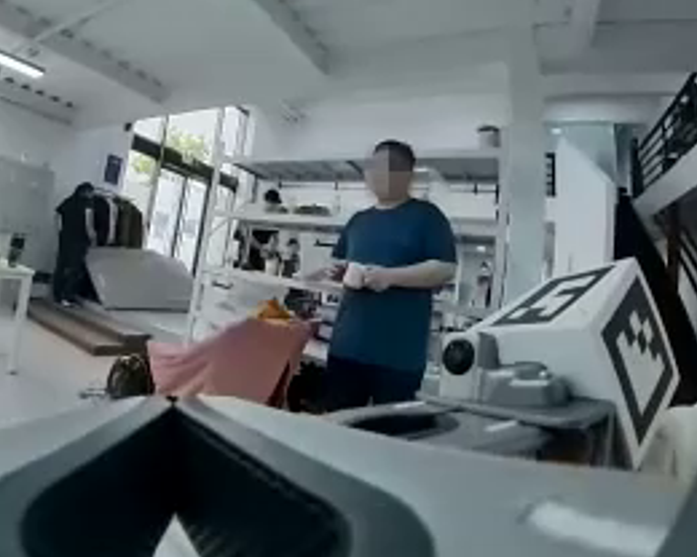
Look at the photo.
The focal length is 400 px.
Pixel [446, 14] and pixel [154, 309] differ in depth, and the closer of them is pixel [446, 14].
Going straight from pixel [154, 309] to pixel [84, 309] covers 3.1 feet.
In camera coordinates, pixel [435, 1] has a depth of 7.8 feet.
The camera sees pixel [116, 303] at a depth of 13.6 feet.
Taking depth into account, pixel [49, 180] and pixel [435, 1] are 14.8 feet apart.
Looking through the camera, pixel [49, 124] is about 12.5 feet away.
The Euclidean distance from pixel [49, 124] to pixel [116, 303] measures 8.3 feet.
